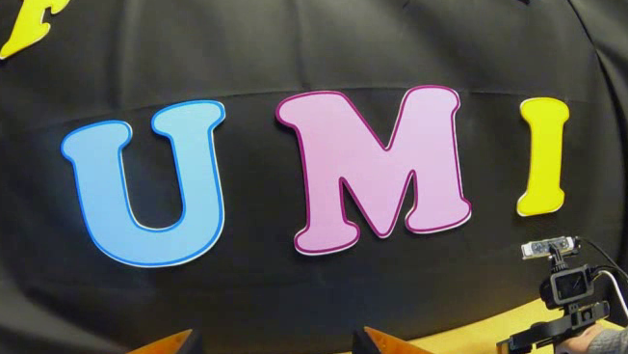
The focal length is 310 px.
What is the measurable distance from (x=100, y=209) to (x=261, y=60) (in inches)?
17.25

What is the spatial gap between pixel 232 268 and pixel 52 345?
56.7cm

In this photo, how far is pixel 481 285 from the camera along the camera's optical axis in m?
0.591

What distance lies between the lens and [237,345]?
57.7 cm

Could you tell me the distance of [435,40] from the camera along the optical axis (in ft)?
1.841

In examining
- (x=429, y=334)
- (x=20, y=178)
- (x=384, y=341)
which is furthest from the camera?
(x=429, y=334)

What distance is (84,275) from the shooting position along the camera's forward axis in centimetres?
47.7

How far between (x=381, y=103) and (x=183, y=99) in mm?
358

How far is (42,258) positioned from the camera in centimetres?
45.7

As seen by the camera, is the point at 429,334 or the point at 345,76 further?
the point at 429,334

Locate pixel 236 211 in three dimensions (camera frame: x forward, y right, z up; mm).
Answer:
(515, -133, -68)

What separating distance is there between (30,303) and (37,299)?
0.031m

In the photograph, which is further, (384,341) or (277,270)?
(277,270)

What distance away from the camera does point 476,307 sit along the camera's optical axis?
1.981ft

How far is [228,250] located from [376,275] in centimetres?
28.2

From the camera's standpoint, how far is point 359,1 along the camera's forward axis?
1.809ft

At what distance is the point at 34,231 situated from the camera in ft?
1.483

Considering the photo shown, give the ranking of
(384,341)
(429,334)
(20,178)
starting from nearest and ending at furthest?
(384,341) < (20,178) < (429,334)

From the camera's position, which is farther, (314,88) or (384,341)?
(314,88)

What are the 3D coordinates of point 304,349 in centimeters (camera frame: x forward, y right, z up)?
(59.5, -0.9, -44.1)

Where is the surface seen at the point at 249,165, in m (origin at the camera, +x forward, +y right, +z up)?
(0.516, -0.109, 0.023)

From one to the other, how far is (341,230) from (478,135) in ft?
1.160

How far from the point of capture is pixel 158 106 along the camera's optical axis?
0.490 metres
